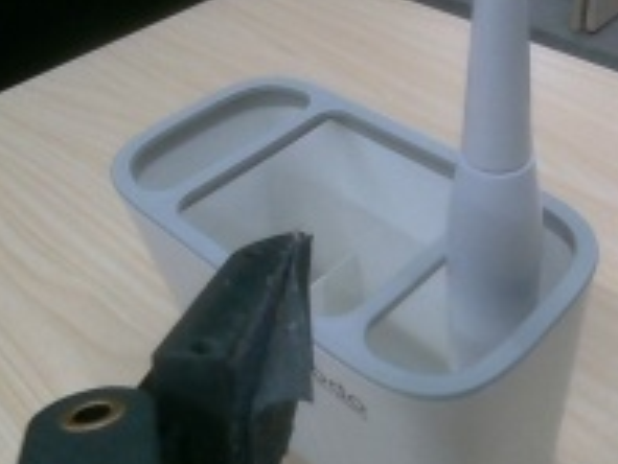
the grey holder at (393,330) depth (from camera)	0.181 metres
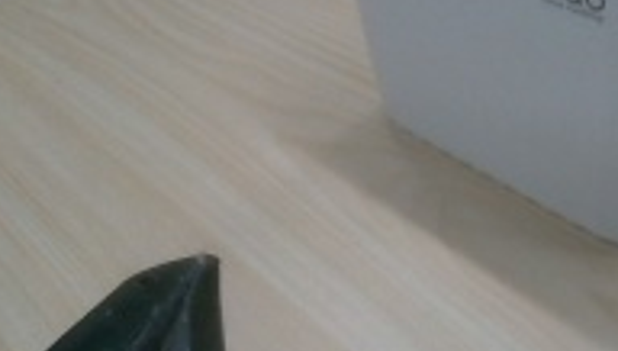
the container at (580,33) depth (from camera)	0.184 metres
